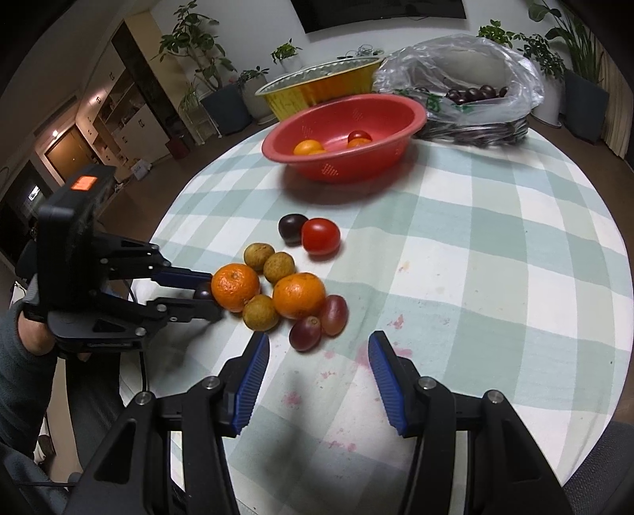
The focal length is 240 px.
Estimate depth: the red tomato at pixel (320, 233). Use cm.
18.7
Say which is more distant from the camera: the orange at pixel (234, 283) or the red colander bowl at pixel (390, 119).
red colander bowl
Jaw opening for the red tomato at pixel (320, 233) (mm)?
31
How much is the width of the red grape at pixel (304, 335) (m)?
0.022
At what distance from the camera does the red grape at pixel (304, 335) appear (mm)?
149
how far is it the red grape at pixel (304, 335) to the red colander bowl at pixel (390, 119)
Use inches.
11.5
